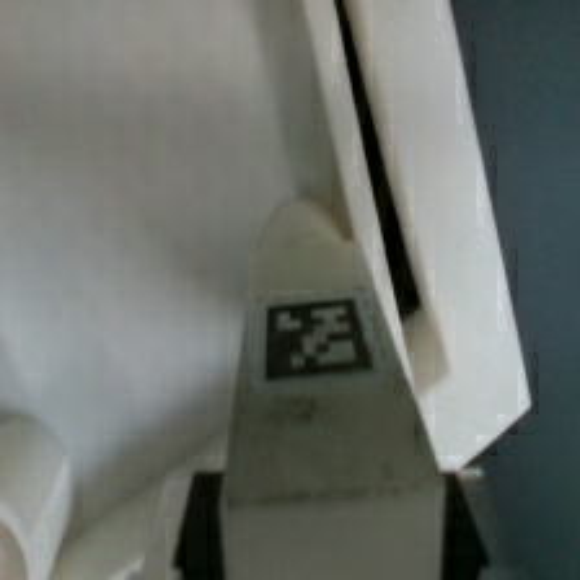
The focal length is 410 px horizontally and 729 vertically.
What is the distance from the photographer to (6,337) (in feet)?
0.477

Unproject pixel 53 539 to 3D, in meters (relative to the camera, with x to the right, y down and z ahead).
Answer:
(-0.083, 0.049, 0.141)

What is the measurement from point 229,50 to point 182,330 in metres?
0.057

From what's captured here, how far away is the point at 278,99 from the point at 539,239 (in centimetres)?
9.6

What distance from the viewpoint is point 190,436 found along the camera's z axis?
153 millimetres

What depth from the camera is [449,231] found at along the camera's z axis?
11.5 centimetres

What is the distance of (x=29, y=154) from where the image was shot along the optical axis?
0.437ft

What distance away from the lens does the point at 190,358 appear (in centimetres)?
14.8

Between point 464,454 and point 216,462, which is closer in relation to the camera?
point 464,454

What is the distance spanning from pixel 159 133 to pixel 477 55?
4.07 inches

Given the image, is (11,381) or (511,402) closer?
(511,402)

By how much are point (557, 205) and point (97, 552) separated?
0.590ft

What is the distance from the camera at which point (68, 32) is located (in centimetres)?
12.6

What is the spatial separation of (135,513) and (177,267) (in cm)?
5.6

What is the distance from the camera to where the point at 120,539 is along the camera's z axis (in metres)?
0.151

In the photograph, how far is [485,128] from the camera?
13.6 centimetres

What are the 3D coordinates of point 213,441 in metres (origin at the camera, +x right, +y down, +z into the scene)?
(-0.030, 0.033, 0.154)

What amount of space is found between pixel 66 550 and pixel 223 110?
0.112m

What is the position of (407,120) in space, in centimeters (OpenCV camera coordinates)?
(3.0, -2.5, 11.0)

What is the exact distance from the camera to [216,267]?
0.141 m
